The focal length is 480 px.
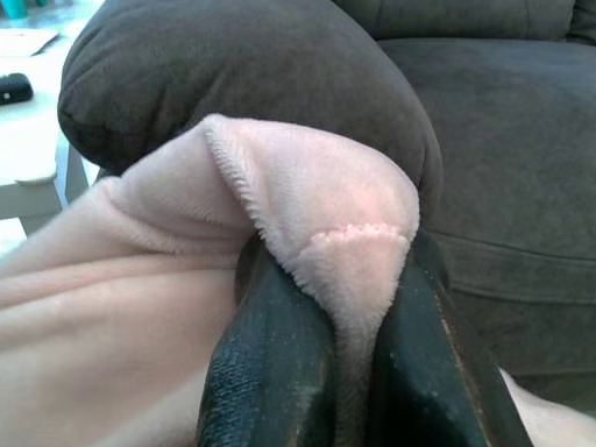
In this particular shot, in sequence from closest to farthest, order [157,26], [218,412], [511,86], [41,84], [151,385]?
[218,412]
[151,385]
[157,26]
[511,86]
[41,84]

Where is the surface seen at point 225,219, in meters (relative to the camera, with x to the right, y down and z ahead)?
(-0.014, -0.001, 0.094)

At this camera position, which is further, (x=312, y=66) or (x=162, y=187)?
(x=312, y=66)

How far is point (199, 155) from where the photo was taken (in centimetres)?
9.4

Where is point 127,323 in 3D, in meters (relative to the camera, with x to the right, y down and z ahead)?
(-0.038, 0.022, 0.105)

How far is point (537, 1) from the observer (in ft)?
2.645

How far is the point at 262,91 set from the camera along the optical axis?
266mm

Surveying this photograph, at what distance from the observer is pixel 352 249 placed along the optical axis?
2.41 inches

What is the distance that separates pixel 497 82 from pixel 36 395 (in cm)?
57.0

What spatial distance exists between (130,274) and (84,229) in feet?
0.052

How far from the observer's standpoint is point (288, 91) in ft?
0.887

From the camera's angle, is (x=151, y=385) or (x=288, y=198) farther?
(x=151, y=385)

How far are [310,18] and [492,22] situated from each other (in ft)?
2.016

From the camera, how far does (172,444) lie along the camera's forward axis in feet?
0.295

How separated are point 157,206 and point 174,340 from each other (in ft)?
0.096

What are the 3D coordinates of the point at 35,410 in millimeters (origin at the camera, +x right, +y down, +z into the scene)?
(-56, 40, 102)

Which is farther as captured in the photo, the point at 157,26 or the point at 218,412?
the point at 157,26

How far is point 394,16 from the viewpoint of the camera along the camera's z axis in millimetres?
755

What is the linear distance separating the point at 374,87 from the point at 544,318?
0.268 meters

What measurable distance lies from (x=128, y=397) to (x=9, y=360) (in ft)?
0.097

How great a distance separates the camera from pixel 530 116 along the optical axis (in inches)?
18.86

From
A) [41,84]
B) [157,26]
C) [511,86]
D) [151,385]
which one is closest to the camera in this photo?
[151,385]

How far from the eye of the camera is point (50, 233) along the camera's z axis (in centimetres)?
11.6
